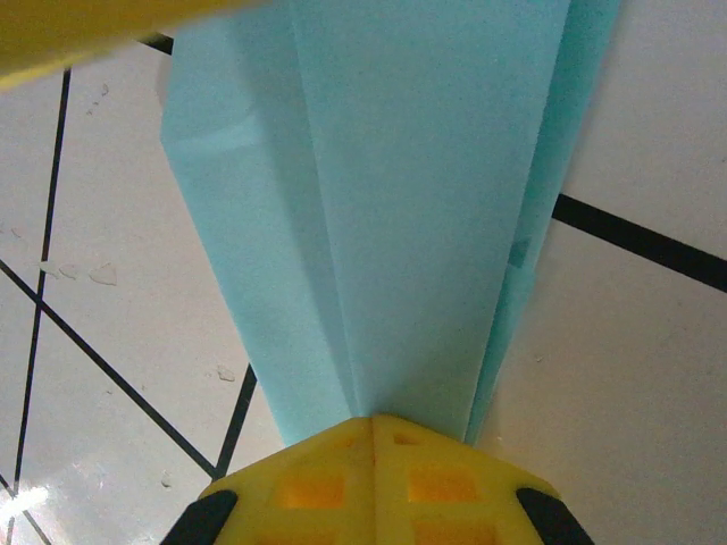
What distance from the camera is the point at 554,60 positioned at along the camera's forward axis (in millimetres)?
64

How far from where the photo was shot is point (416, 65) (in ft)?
0.236

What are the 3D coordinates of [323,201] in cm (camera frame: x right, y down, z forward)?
(-0.8, -1.5, 8.9)

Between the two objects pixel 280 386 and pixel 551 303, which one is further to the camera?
pixel 280 386

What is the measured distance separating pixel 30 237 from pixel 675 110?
191 mm

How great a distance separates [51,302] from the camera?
15.8cm

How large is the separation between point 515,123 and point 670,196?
25 millimetres

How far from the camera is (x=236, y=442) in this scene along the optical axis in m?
0.117

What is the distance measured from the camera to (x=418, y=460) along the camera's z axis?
0.072 meters

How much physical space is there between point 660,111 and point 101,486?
0.626 feet

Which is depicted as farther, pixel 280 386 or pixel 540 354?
pixel 280 386

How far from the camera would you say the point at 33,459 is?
0.596 ft

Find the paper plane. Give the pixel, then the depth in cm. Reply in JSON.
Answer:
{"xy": [398, 204], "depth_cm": 7.9}

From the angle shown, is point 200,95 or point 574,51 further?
point 200,95

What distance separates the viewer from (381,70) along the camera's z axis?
75 mm

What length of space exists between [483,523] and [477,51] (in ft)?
0.219

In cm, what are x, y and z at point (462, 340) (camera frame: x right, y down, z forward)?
(1.7, 1.1, 7.9)

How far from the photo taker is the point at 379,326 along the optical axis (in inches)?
3.35
